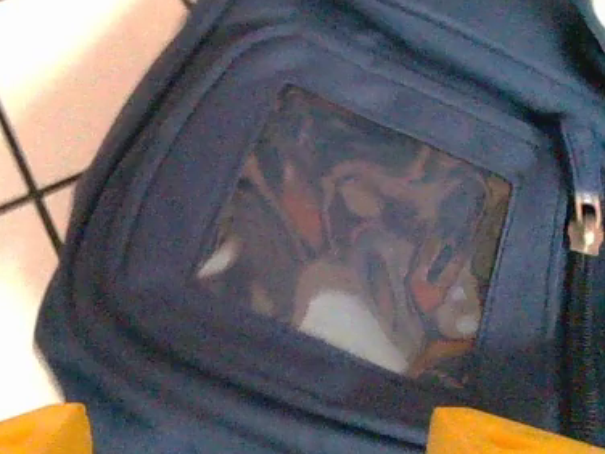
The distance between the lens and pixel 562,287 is 21.9cm.
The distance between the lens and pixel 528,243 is 22.1cm.
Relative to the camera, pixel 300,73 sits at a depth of 22.5cm.
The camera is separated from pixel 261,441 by 17.3cm.
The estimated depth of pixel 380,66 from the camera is 23.2cm.
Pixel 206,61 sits 22.3cm from the camera.
